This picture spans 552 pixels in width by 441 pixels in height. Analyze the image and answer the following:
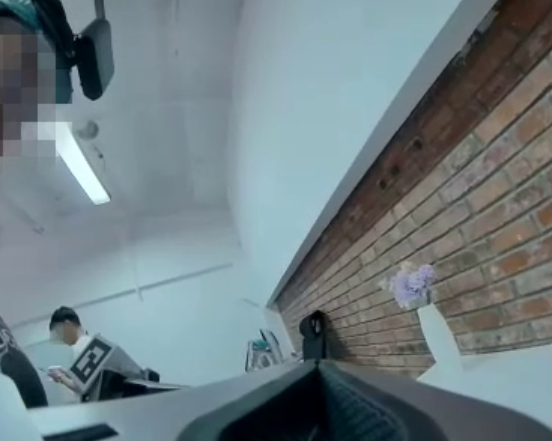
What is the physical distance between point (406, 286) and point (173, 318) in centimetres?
269.1

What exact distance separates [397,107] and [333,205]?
458mm

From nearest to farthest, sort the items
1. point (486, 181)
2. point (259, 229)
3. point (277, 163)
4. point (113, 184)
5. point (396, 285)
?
point (486, 181) → point (396, 285) → point (277, 163) → point (259, 229) → point (113, 184)

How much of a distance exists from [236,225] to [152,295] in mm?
1366

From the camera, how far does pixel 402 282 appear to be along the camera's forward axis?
508mm

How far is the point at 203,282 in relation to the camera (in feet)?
9.080

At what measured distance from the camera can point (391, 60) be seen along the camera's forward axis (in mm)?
446

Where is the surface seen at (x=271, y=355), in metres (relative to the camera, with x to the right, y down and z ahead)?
(-0.075, 1.237, 1.879)

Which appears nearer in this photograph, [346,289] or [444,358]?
[444,358]

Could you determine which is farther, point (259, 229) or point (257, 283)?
point (257, 283)

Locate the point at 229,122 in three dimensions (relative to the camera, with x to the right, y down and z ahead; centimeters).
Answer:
(-48.6, -99.3, 228.4)

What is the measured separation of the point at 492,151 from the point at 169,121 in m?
2.447

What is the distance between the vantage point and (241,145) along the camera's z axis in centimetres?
195.0

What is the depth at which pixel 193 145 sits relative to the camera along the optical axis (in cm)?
244.3

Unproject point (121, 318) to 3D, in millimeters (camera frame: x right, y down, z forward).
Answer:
(-1888, 1090, 2367)

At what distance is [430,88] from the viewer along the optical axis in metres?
0.486

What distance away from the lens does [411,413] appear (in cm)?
4.8

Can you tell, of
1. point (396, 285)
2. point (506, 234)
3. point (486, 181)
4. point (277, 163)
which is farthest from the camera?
point (277, 163)

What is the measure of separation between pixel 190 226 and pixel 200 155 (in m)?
1.061

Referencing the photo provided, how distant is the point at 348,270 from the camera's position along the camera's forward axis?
1.038 m

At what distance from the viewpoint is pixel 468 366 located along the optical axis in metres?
0.393

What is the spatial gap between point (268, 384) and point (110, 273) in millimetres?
3377

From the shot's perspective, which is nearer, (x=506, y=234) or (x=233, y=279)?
(x=506, y=234)
